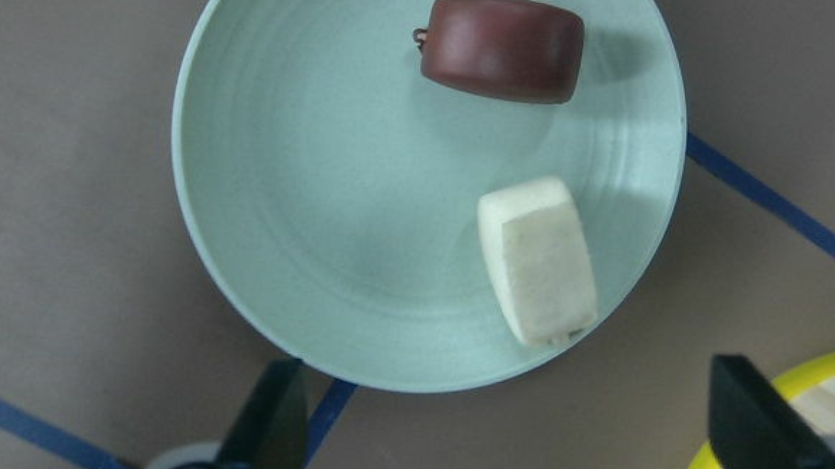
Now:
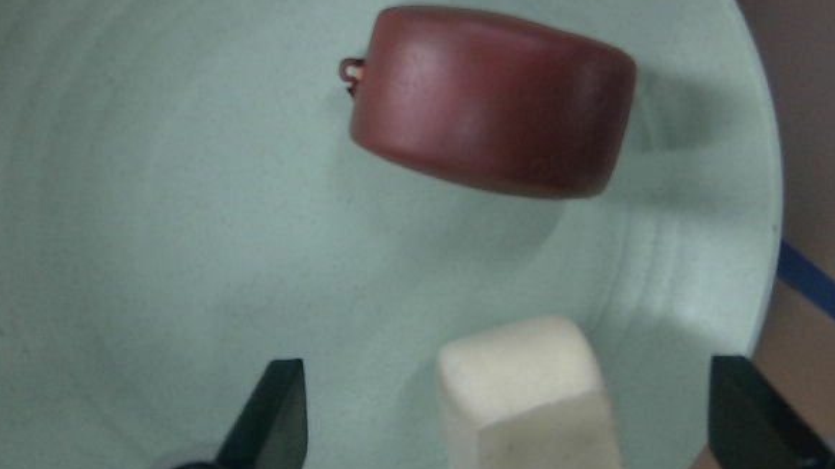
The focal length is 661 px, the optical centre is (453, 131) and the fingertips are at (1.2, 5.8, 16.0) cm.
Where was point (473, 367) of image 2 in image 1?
[497, 197]
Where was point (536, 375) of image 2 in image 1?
[533, 197]
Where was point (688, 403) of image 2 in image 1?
[639, 239]
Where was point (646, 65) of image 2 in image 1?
[598, 27]
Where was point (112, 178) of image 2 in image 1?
[286, 106]
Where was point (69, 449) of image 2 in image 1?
[266, 265]
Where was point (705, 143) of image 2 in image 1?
[637, 74]
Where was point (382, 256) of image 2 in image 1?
[441, 151]
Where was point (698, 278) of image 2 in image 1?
[641, 161]
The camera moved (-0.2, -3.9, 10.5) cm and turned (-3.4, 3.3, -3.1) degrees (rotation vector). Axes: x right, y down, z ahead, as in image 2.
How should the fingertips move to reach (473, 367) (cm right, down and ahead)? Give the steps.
In image 1: (497, 197)
Lens distortion: small
Corrected for the turn = (497, 197) rotated by (3.4, -3.3, 3.1) degrees = (456, 159)
Shift in y = 159 − 367 = -208 px
Pixels from centre = 159 − 131 = 28 px
Depth = (focal length × move down − pixels from centre × move ahead) ÷ shift = (661 × (-3.9) − 28 × 10.5) ÷ (-208) = (-2577.9 − 294) ÷ (-208) = -2871.9 ÷ (-208) = 13.8 cm
Right of the camera = (x − centre x) × depth ÷ focal length = (473 − 453) × 13.8 ÷ 661 = 0.4 cm
Down from the camera = (y − centre y) × depth ÷ focal length = (367 − 131) × 13.8 ÷ 661 = 4.9 cm
From the fingertips = (right, down, depth) − fingertips = (0.4, 4.9, 13.8) − (1.2, 5.8, 16.0) = (-0.8, -0.9, -2.2) cm
Would closing now pinch that exact spot? maybe
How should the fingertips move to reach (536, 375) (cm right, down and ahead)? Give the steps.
In image 1: (533, 197)
Lens distortion: small
Corrected for the turn = (533, 197) rotated by (3.4, -3.3, 3.1) degrees = (492, 161)
Shift in y = 161 − 375 = -214 px
Pixels from centre = 161 − 131 = 30 px
Depth = (focal length × move down − pixels from centre × move ahead) ÷ shift = (661 × (-3.9) − 30 × 10.5) ÷ (-214) = (-2577.9 − 315) ÷ (-214) = -2892.9 ÷ (-214) = 13.5 cm
Right of the camera = (x − centre x) × depth ÷ focal length = (536 − 453) × 13.5 ÷ 661 = 1.7 cm
Down from the camera = (y − centre y) × depth ÷ focal length = (375 − 131) × 13.5 ÷ 661 = 5.0 cm
From the fingertips = (right, down, depth) − fingertips = (1.7, 5.0, 13.5) − (1.2, 5.8, 16.0) = (0.5, -0.8, -2.5) cm
Would closing now pinch that exact spot? maybe
